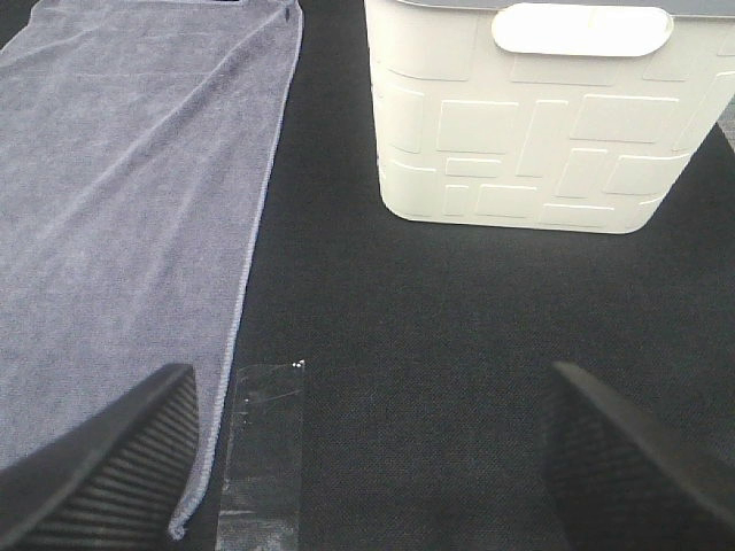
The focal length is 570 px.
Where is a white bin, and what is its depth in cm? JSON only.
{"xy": [526, 115], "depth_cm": 36.4}
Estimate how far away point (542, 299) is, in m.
0.42
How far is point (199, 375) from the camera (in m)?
0.38
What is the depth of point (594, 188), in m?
0.41
